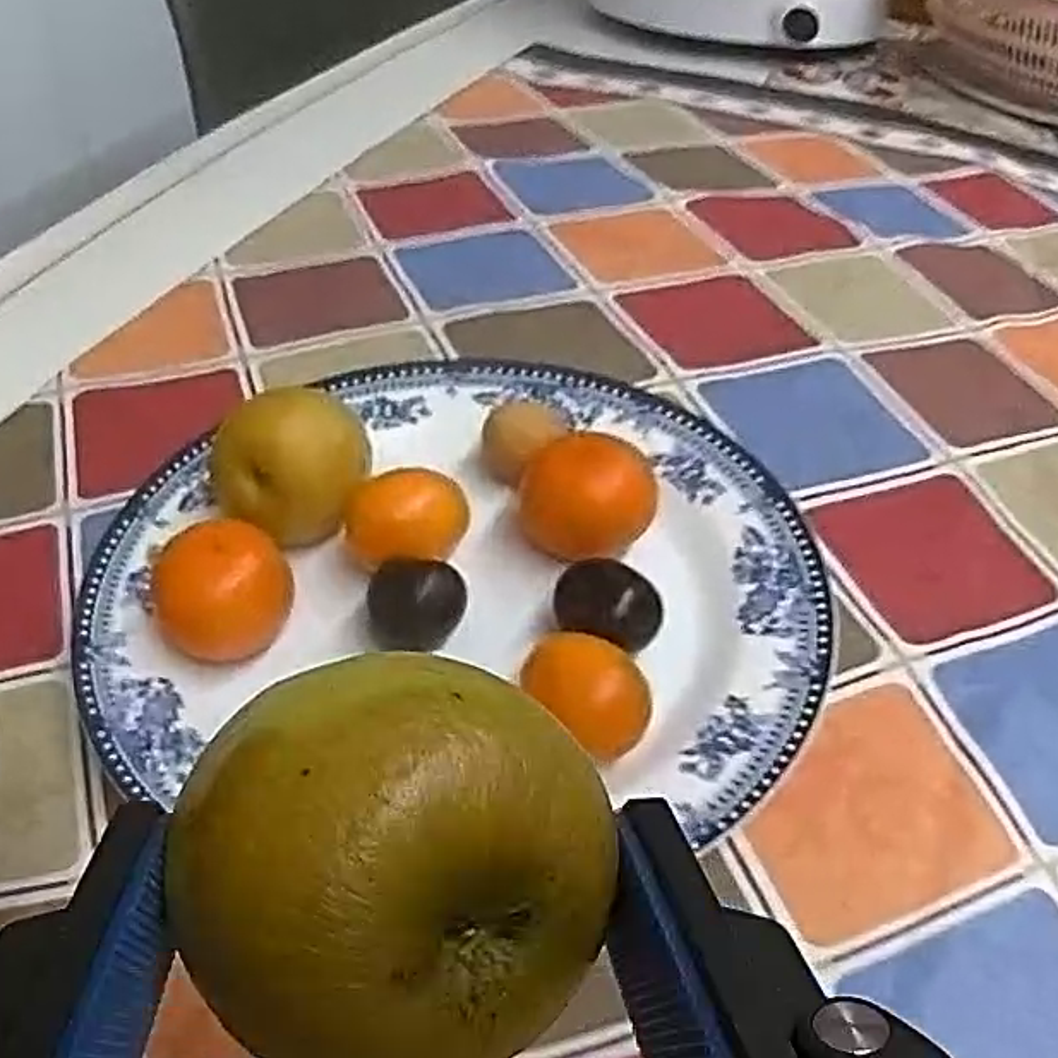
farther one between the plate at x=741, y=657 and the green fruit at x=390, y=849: the plate
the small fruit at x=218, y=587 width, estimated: 3.9cm
